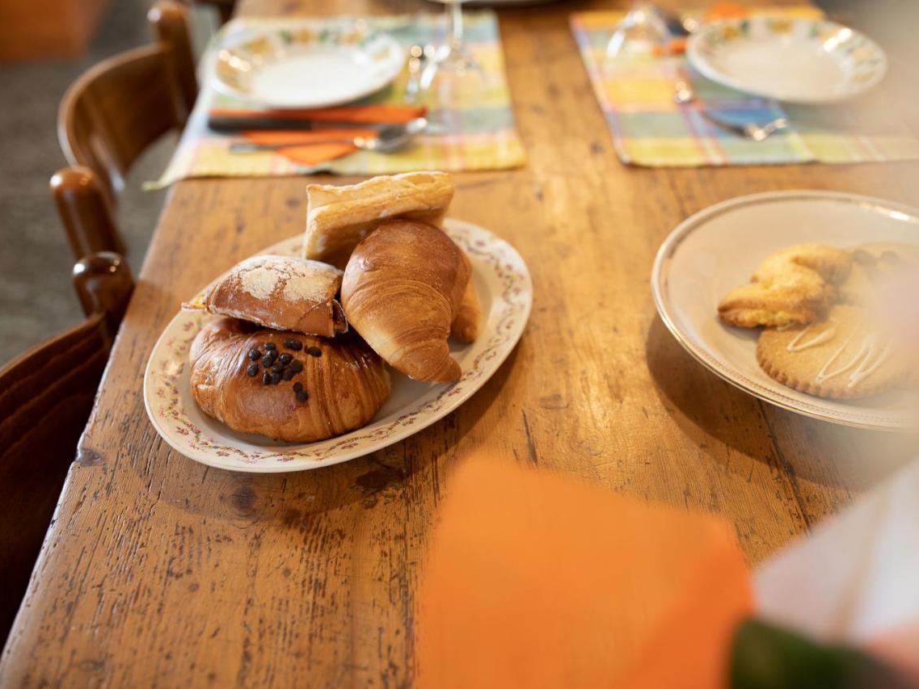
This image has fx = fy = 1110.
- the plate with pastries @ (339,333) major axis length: 11.7 inches.
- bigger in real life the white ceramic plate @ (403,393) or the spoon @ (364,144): The white ceramic plate.
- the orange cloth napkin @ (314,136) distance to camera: 45.9 inches.
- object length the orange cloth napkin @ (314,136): 8.8 inches.
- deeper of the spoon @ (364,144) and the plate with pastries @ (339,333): The spoon.
